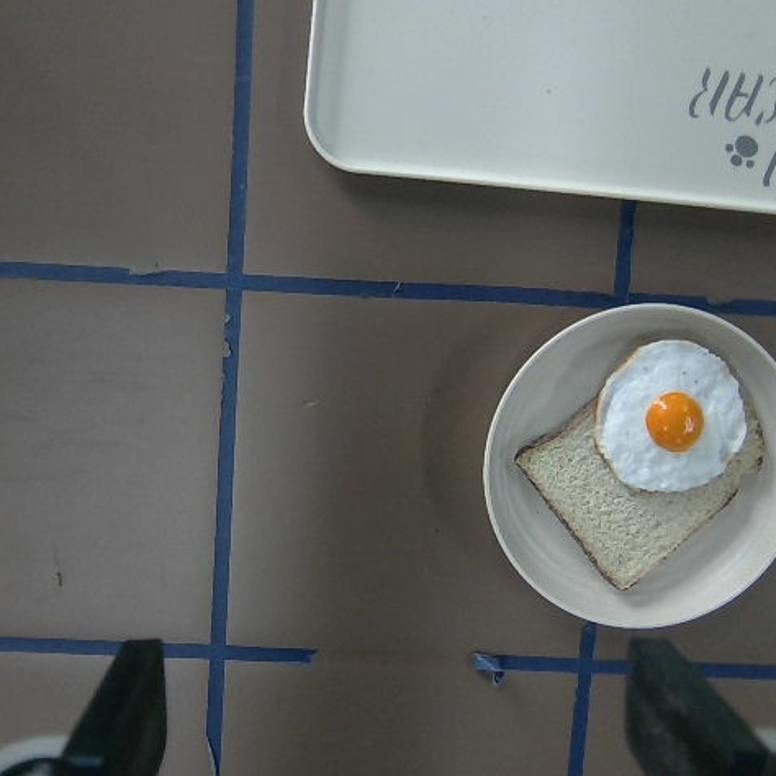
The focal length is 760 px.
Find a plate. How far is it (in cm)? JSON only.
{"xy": [735, 547], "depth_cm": 47.8}
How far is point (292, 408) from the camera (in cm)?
48.1
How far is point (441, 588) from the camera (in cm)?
49.4
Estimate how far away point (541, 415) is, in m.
0.476
